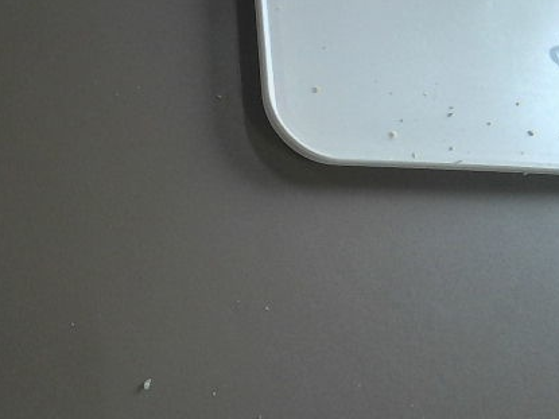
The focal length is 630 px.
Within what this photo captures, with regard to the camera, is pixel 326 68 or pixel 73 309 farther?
pixel 326 68

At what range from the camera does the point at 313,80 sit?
12.52 inches

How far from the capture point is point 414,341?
0.978 ft

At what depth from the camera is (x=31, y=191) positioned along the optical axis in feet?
0.826

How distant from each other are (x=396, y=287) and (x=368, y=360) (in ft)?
0.126

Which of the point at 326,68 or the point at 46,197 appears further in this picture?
the point at 326,68

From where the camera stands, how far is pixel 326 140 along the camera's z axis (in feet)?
1.012

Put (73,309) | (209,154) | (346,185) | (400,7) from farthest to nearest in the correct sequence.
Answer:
(400,7) > (346,185) > (209,154) > (73,309)

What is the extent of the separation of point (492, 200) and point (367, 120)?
3.16 inches

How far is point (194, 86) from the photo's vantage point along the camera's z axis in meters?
0.294

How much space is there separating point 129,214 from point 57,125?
0.050 meters

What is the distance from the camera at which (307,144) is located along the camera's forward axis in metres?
0.296

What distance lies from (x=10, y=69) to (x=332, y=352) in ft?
0.616

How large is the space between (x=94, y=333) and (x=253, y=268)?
0.074 metres

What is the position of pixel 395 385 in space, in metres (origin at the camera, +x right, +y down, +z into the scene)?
(0.052, 0.080, 0.288)

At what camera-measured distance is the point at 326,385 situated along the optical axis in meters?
0.276

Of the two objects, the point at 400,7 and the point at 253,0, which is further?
the point at 400,7

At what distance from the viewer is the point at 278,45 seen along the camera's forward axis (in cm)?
31.6

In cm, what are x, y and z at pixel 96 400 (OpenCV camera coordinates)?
(-7.1, 7.4, 23.9)

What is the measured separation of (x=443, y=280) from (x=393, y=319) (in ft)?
0.117

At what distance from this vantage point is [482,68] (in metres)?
0.363

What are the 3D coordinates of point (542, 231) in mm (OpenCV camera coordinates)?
(139, 11, 346)

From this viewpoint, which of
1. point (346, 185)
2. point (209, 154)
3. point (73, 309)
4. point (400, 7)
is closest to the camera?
point (73, 309)
